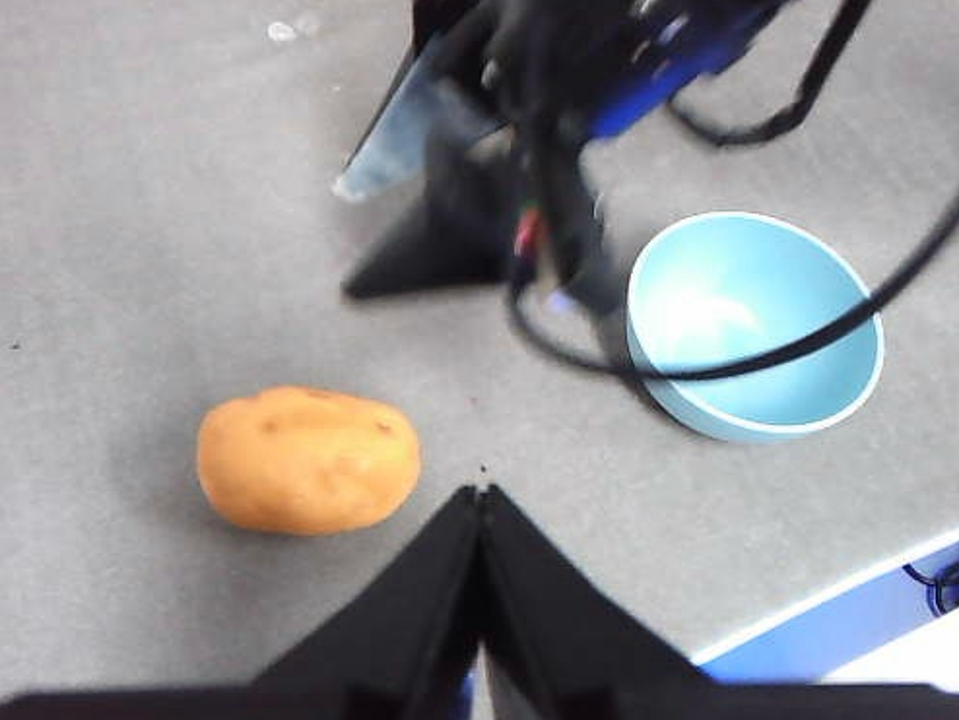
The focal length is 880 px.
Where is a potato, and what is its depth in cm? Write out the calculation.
Location: (311, 458)
Endpoints: (197, 460), (420, 460)
Span in pixels = 420 - 197 = 223 px
True span ~ 9.1 cm
Depth = focal length * true span / span in pixels = 880 * 9.1 / 223 = 35.9 cm
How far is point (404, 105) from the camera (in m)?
0.343
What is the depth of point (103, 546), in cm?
38.2
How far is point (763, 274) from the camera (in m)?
0.452
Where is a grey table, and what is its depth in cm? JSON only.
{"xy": [78, 162], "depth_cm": 48.1}
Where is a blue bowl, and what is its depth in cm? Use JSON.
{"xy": [754, 325], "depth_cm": 46.1}
